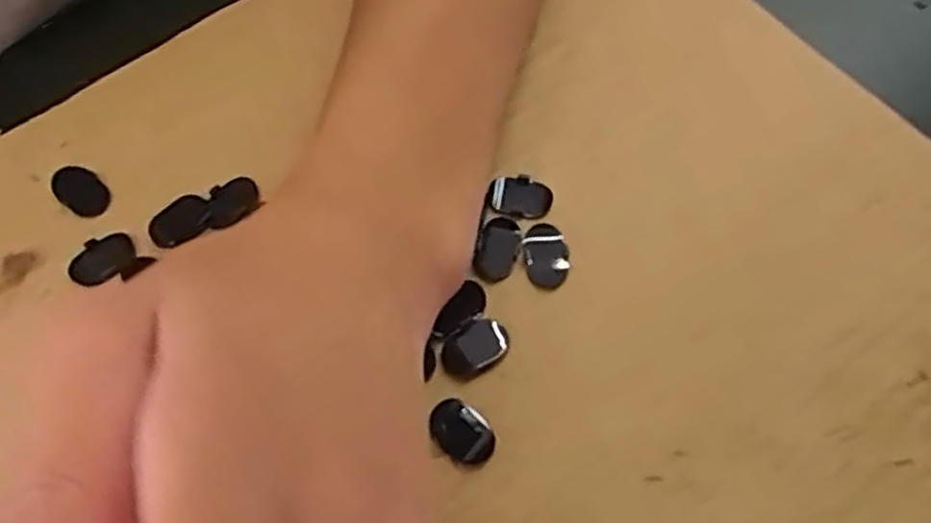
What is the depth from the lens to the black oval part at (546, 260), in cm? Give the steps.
Edges: (544, 223), (544, 290)
Real size parallel to the image plane ~ 2.1 cm
Size in pixels = 290 - 223 = 67 px
Focal length ~ 760 px
Distance = focal length * real size / size in pixels = 760 * 2.1 / 67 = 23.8 cm
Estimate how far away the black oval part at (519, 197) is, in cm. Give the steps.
Edges: (486, 197), (553, 197)
Real size parallel to the image plane ~ 2.2 cm
Size in pixels = 553 - 486 = 67 px
Distance = focal length * real size / size in pixels = 760 * 2.2 / 67 = 25.0 cm
